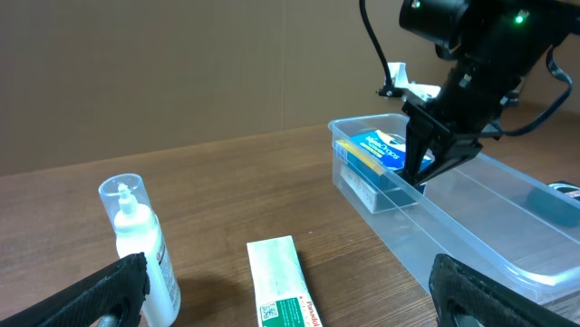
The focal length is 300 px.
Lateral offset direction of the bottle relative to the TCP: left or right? left
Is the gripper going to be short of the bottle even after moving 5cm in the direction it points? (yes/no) yes
